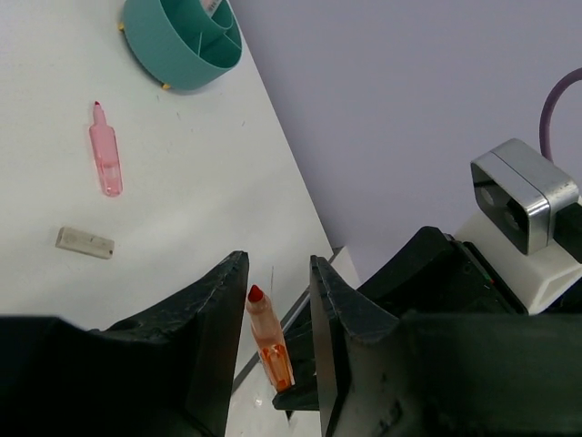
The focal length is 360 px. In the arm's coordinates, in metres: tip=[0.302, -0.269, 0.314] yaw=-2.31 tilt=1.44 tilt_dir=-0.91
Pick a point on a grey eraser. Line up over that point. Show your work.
Grey eraser: pixel (74, 240)
Spot straight below the gripper: (10, 331)
Offset right in the picture ≈ 0.023 m
Offset up in the picture ≈ 0.091 m
Picture right, in the arm's axes = (cos(yaw), sin(yaw)) = (cos(-2.31), sin(-2.31)) = (-0.674, -0.739)
Picture up, in the arm's axes = (-sin(yaw), cos(yaw)) = (0.739, -0.674)
Move = offset right × picture right + offset up × picture up = 0.023 × (-0.674, -0.739) + 0.091 × (0.739, -0.674) = (0.052, -0.078) m
New position = tip + move = (0.302, -0.269) + (0.052, -0.078) = (0.354, -0.347) m
Distance to move = √(0.052² + (-0.078)²) = 0.094 m
Lined up to begin with (within 0.02 m)? 0.094 ≥ 0.02, so no
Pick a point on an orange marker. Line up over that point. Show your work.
Orange marker: pixel (265, 325)
Spot straight below the gripper: (10, 331)
Offset right in the picture ≈ 0.010 m
Offset up in the picture ≈ -0.023 m
Picture right, in the arm's axes = (cos(yaw), sin(yaw)) = (cos(-2.31), sin(-2.31)) = (-0.674, -0.739)
Picture up, in the arm's axes = (-sin(yaw), cos(yaw)) = (0.739, -0.674)
Move = offset right × picture right + offset up × picture up = 0.010 × (-0.674, -0.739) + (-0.023) × (0.739, -0.674) = (-0.024, 0.008) m
New position = tip + move = (0.302, -0.269) + (-0.024, 0.008) = (0.278, -0.261) m
Distance to move = √((-0.024)² + 0.008²) = 0.025 m
Lined up to begin with (within 0.02 m)? 0.025 ≥ 0.02, so no
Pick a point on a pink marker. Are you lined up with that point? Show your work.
Pink marker: pixel (102, 134)
Spot straight below the gripper: (10, 331)
Offset right in the picture ≈ 0.016 m
Offset up in the picture ≈ 0.222 m
Picture right, in the arm's axes = (cos(yaw), sin(yaw)) = (cos(-2.31), sin(-2.31)) = (-0.674, -0.739)
Picture up, in the arm's axes = (-sin(yaw), cos(yaw)) = (0.739, -0.674)
Move = offset right × picture right + offset up × picture up = 0.016 × (-0.674, -0.739) + 0.222 × (0.739, -0.674) = (0.153, -0.161) m
New position = tip + move = (0.302, -0.269) + (0.153, -0.161) = (0.455, -0.430) m
Distance to move = √(0.153² + (-0.161)²) = 0.222 m
Lined up (within 0.02 m)? 0.222 ≥ 0.02, so no
